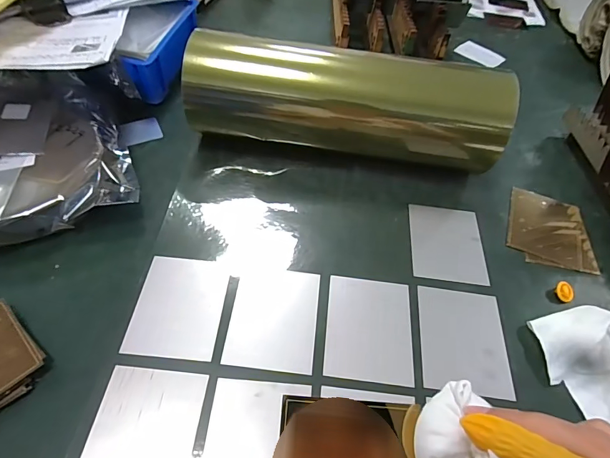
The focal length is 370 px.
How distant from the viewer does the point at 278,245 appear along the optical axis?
0.40m

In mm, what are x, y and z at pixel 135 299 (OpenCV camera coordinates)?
(-160, 66, 352)

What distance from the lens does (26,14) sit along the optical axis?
478mm

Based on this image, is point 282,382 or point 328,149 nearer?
point 282,382

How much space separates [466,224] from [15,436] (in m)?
0.46

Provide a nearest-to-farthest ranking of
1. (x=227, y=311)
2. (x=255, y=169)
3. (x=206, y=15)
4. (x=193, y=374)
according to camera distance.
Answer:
(x=193, y=374), (x=227, y=311), (x=255, y=169), (x=206, y=15)

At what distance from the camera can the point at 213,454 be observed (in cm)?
28.6

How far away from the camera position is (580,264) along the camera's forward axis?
40.8cm

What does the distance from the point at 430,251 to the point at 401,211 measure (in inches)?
2.35

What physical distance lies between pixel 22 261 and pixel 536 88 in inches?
28.80

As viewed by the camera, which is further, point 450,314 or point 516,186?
point 516,186

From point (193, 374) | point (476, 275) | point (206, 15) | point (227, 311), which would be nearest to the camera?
point (193, 374)

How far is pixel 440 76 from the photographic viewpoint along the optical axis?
0.43 meters

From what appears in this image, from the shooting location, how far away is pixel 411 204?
446 mm

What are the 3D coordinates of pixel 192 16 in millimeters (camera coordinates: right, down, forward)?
(-171, -322, 567)

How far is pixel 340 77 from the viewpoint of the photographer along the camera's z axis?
45.9cm

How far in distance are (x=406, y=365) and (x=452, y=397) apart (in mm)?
135

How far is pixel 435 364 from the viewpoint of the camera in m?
0.33

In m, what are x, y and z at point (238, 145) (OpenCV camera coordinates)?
(-0.086, -0.108, 0.486)

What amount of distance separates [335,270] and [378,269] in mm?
46

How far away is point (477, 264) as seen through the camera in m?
0.40

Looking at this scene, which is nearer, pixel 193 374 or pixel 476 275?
pixel 193 374

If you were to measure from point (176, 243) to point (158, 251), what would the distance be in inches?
0.77
